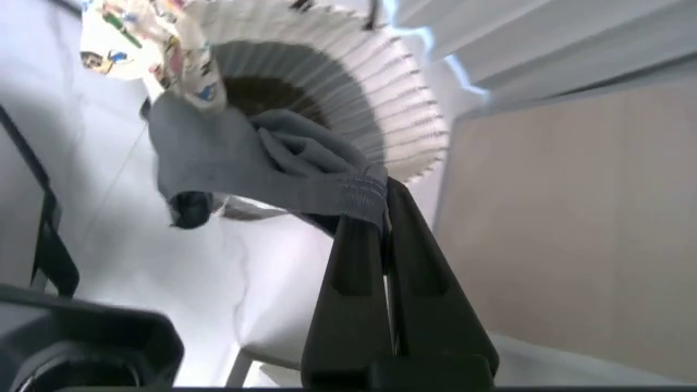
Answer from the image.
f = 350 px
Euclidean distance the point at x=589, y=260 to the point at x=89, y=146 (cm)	119.7
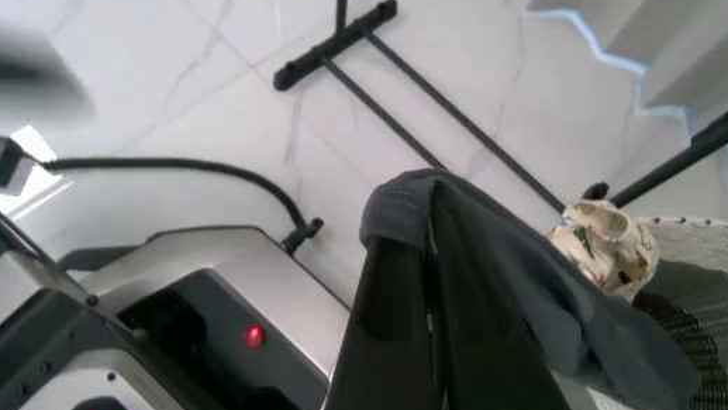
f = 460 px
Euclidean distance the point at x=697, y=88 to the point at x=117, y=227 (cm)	139.7
